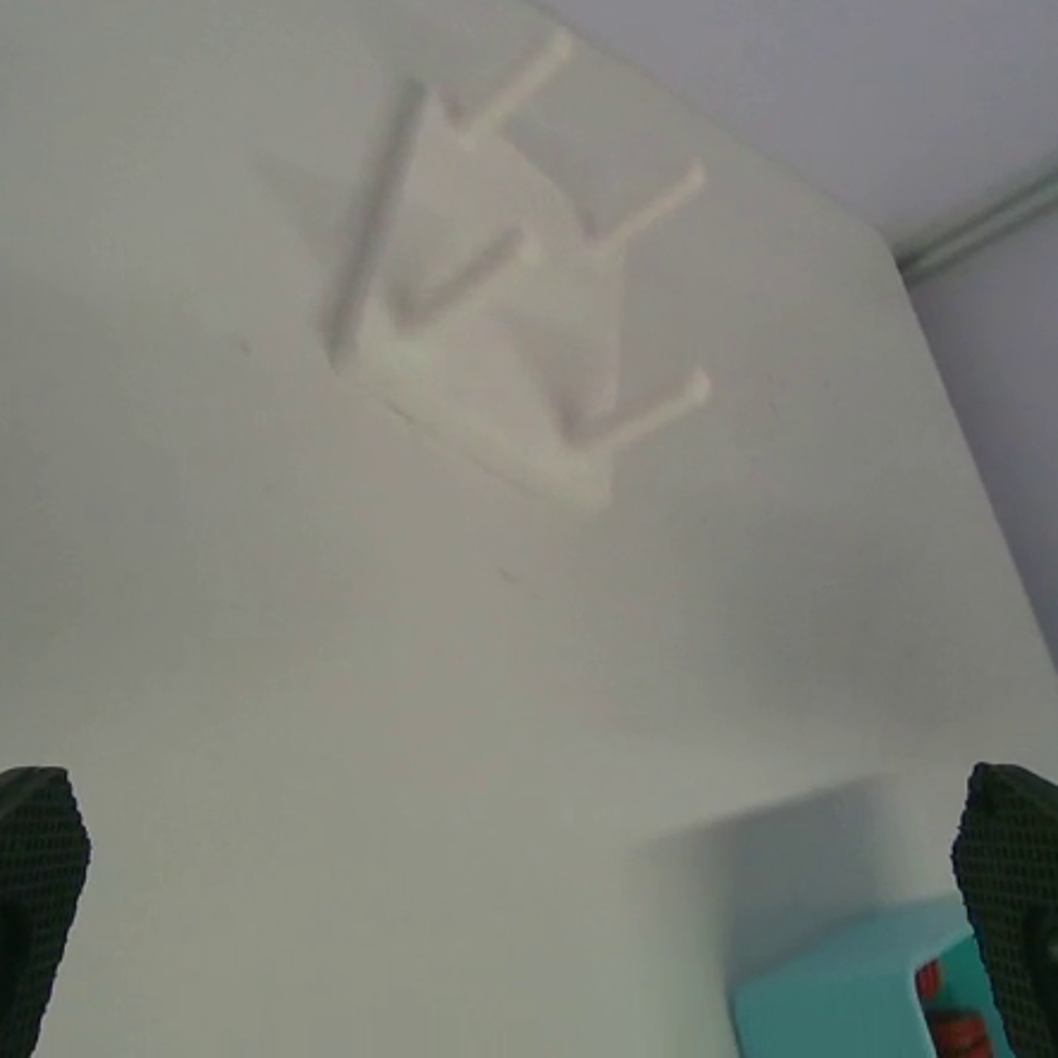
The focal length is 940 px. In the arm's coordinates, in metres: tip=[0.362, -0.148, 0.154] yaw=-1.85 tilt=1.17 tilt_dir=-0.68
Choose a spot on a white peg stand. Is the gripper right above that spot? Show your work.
White peg stand: pixel (435, 306)
Spot straight below the gripper: (24, 955)
Gap right in the image ~ 0.067 m
Gap up in the image ~ 0.189 m
Image right, in the arm's axes = (cos(yaw), sin(yaw)) = (cos(-1.85), sin(-1.85)) = (-0.276, -0.961)
Image up, in the arm's axes = (-sin(yaw), cos(yaw)) = (0.961, -0.276)
Move = gap right * image right + gap up * image up = 0.067 * (-0.276, -0.961) + 0.189 * (0.961, -0.276) = (0.163, -0.117) m
New position = tip + move = (0.362, -0.148) + (0.163, -0.117) = (0.525, -0.265) m
Length of the move = sqrt(0.163**2 + (-0.117)**2) = 0.201 m
Lined up (within 0.02 m)? 0.201 >= 0.02, so no
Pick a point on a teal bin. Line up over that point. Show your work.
Teal bin: pixel (844, 999)
Spot straight below the gripper: (24, 955)
Gap right in the image ~ 0.227 m
Gap up in the image ~ -0.002 m
Image right, in the arm's axes = (cos(yaw), sin(yaw)) = (cos(-1.85), sin(-1.85)) = (-0.276, -0.961)
Image up, in the arm's axes = (-sin(yaw), cos(yaw)) = (0.961, -0.276)
Move = gap right * image right + gap up * image up = 0.227 * (-0.276, -0.961) + (-0.002) * (0.961, -0.276) = (-0.065, -0.218) m
New position = tip + move = (0.362, -0.148) + (-0.065, -0.218) = (0.297, -0.366) m
Length of the move = sqrt((-0.065)**2 + (-0.218)**2) = 0.227 m
Already lined up (within 0.02 m)? 0.227 >= 0.02, so no
